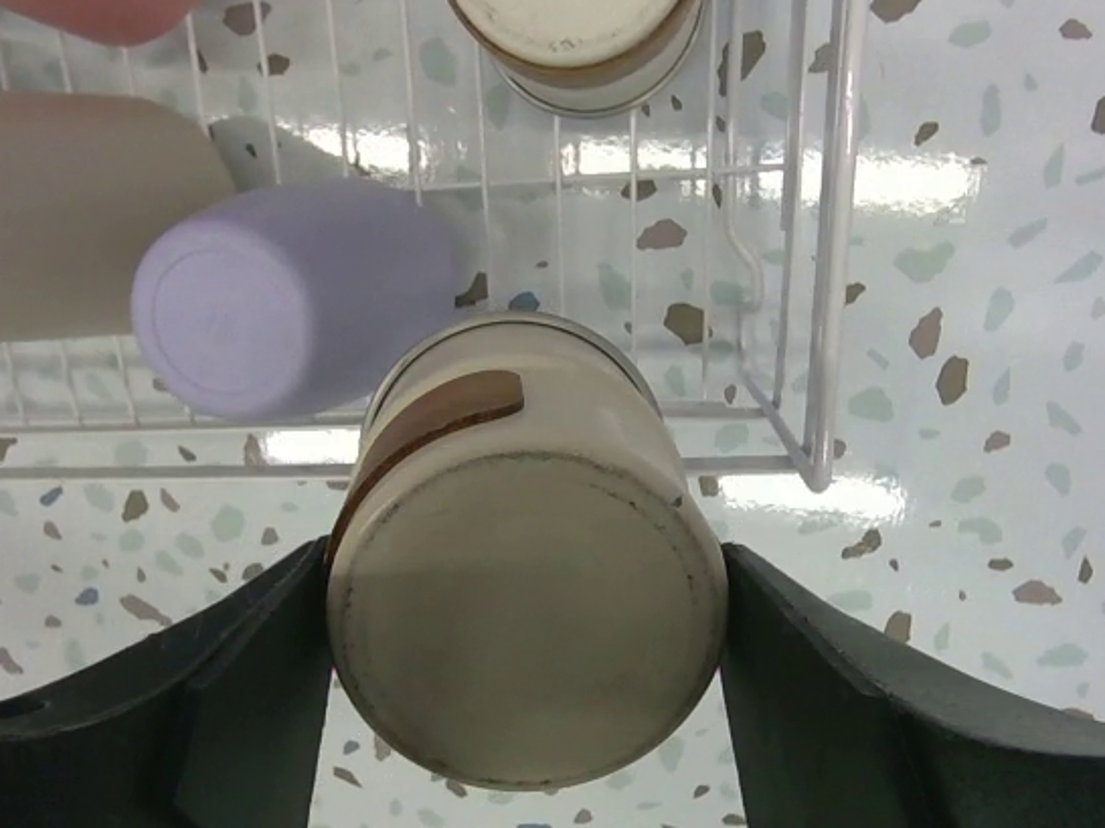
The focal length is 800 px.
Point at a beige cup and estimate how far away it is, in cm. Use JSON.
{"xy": [19, 203], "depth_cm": 20.4}
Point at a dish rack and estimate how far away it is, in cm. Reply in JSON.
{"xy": [571, 207], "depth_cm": 33.0}
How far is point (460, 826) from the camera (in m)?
0.44
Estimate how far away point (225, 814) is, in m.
0.09
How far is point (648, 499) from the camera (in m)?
0.11
